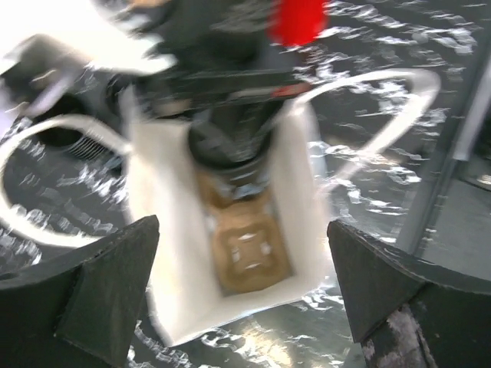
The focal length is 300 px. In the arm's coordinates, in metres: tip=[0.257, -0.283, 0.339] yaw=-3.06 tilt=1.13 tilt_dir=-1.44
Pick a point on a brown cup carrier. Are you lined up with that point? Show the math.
Brown cup carrier: pixel (251, 260)
Spot straight below the gripper: (264, 253)
Error right in the picture ≈ -0.020 m
Error up in the picture ≈ -0.010 m
Picture right, in the arm's axes = (cos(yaw), sin(yaw)) = (cos(-3.06), sin(-3.06)) = (-0.997, -0.082)
Picture up, in the arm's axes = (-sin(yaw), cos(yaw)) = (0.082, -0.997)
Move = error right × picture right + error up × picture up = -0.020 × (-0.997, -0.082) + (-0.010) × (0.082, -0.997) = (0.019, 0.012) m
Goal = tip + move = (0.257, -0.283) + (0.019, 0.012) = (0.276, -0.271) m
Length of the move = √(0.019² + 0.012²) = 0.022 m
Lined up (within 0.02 m)? 0.022 ≥ 0.02, so no
